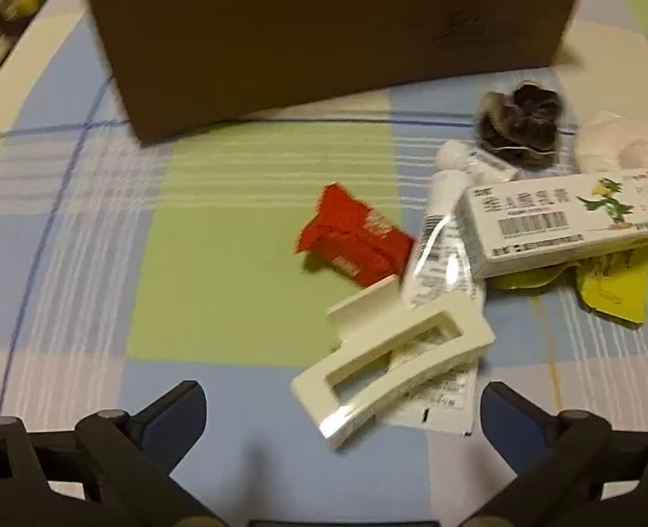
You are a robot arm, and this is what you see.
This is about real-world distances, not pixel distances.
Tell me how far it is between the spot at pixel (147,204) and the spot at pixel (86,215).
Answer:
Around 41 millimetres.
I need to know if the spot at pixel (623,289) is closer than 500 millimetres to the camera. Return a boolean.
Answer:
True
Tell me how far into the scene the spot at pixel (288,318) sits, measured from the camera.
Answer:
Around 246 millimetres.
